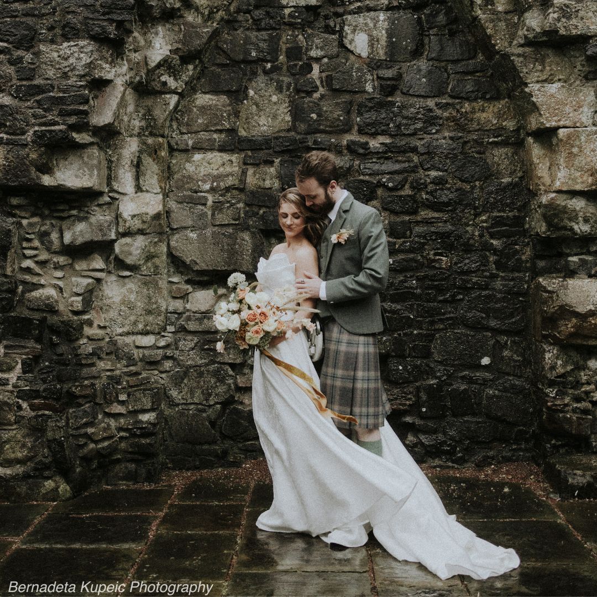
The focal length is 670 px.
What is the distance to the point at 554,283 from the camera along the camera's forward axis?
15.5 ft

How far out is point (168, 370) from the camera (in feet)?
16.9

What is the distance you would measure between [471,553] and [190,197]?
312cm

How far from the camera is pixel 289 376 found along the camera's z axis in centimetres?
389

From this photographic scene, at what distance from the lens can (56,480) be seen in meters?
4.57

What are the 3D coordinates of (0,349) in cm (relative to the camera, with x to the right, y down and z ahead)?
(-202, 35, 457)

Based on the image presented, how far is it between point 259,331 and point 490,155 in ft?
7.95

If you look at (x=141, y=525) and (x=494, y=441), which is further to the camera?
(x=494, y=441)

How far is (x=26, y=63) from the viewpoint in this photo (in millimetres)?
4395

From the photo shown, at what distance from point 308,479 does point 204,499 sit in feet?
3.52

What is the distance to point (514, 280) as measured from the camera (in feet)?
16.5

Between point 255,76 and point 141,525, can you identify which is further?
point 255,76

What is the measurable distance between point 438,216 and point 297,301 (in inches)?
63.5

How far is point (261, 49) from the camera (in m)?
5.00

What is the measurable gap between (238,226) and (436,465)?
2.37 meters

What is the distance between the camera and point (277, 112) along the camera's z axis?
16.4 ft

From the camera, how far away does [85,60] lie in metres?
4.40

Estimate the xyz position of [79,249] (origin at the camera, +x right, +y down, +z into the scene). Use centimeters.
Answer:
(-157, -35, 482)

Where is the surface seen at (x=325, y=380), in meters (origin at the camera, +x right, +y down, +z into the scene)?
(0.16, 0.49, 4.00)

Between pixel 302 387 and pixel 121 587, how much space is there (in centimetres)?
139
